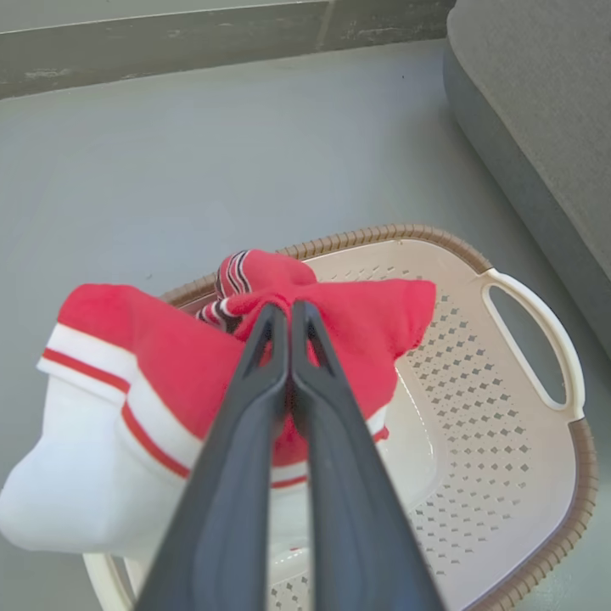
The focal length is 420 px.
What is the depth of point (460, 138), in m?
0.527
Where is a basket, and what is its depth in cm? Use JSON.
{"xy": [488, 452], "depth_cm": 31.7}
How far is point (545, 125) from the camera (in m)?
0.360
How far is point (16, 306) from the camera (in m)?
0.358
